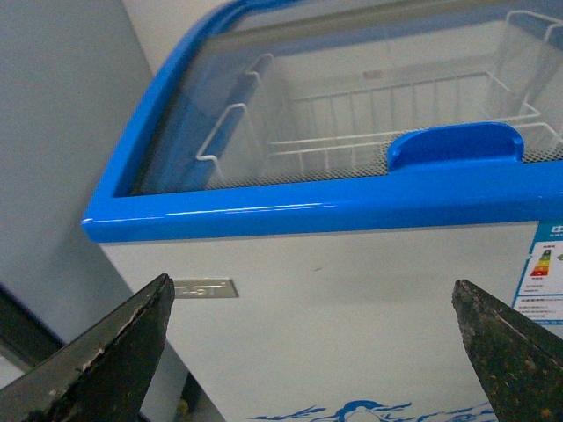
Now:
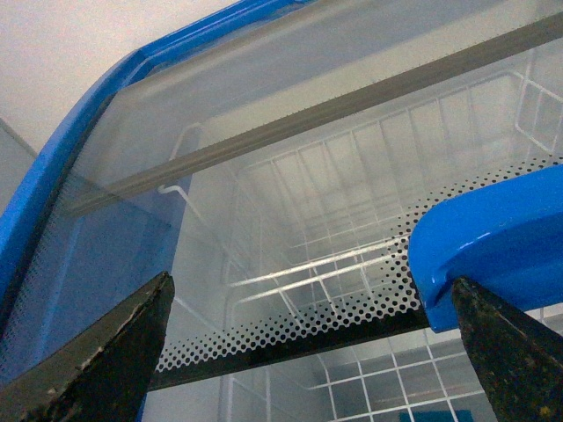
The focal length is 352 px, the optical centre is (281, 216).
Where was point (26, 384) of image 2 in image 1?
on the gripper
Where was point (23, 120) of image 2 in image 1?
[143, 38]
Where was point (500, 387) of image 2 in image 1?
on the gripper
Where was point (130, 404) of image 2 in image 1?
on the gripper
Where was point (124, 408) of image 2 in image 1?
on the gripper
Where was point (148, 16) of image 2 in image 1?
out of view
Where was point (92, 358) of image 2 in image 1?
on the gripper
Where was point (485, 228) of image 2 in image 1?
moved
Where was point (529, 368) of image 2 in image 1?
on the gripper
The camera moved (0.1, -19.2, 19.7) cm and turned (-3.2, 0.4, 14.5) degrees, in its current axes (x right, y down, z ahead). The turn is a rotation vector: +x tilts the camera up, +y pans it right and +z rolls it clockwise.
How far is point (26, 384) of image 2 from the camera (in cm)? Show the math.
Same point in image 1: it moves with the camera, so can't triangulate
Depth by eye ~ 6.0 cm
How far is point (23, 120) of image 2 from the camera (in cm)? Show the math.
Same point in image 1: (143, 38)
Lens distortion: small
With the camera's turn undone = (143, 38) rotated by (3.2, -0.4, -14.5) degrees = (92, 55)
Shift in x = 92 - 23 = 69 px
Pixels from centre = 92 - 281 = -189 px
Depth = (focal length * move right - pixels from centre * move ahead) / shift = (352 * 0.1 - (-189) * 19.7) / 69 = (35.2 - (-3723.3)) / 69 = 3758.5 / 69 = 54.5 cm
